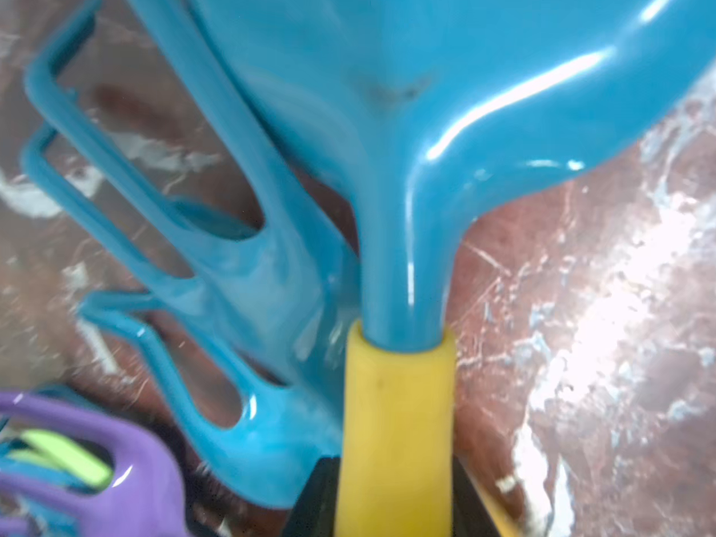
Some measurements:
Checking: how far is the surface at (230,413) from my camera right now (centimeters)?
About 16.1 cm.
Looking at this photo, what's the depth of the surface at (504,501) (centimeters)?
The camera is 14.0 cm from the surface at (504,501).
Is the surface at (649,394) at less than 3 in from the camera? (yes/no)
no
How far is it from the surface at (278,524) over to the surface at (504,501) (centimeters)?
10.8 cm or so.
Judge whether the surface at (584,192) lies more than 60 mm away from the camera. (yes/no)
yes
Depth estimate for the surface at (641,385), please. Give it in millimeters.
I'd say 104 mm.
